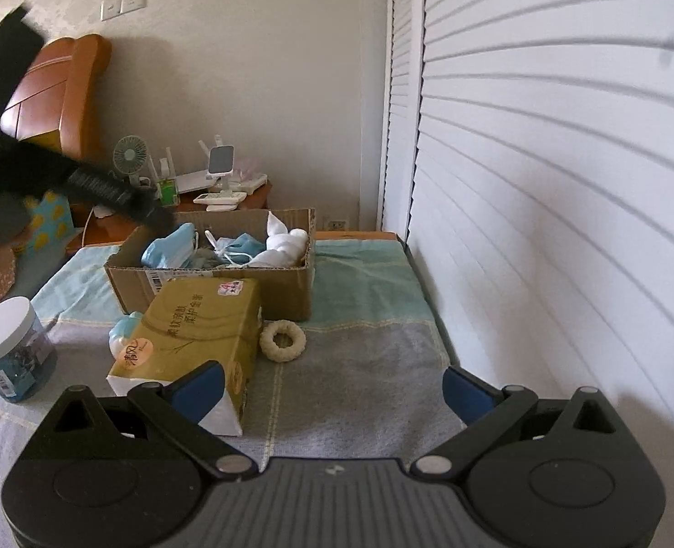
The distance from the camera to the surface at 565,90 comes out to 130 mm.
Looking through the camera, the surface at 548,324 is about 164 mm away.
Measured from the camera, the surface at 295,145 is 951 mm away.
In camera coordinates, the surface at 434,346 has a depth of 302 mm.
